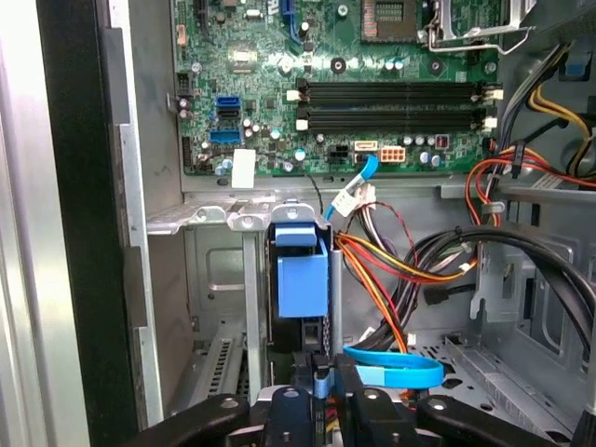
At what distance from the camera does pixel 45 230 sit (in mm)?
300

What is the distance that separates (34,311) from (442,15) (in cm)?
40.5

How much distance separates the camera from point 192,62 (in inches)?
10.67

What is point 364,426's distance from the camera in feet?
0.308

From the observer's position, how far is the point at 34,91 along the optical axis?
0.283 m

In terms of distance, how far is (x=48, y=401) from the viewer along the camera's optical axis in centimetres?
32.3

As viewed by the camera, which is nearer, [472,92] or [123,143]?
[123,143]

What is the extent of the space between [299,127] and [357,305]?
16.1cm

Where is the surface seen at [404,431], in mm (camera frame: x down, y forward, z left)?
(49, 88, -26)

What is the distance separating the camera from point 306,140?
284 millimetres

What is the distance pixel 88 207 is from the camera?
13.0 centimetres

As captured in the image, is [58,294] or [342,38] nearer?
[342,38]

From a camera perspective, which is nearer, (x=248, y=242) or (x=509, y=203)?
(x=248, y=242)

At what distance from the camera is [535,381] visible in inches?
10.12

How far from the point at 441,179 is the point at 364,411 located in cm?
24.6

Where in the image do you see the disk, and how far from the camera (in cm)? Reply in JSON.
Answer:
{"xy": [300, 280], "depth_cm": 15.5}

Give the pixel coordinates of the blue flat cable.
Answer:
(396, 373)

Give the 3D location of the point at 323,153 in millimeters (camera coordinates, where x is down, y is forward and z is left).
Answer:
(-59, 287, -20)

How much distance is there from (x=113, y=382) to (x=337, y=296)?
0.320 ft
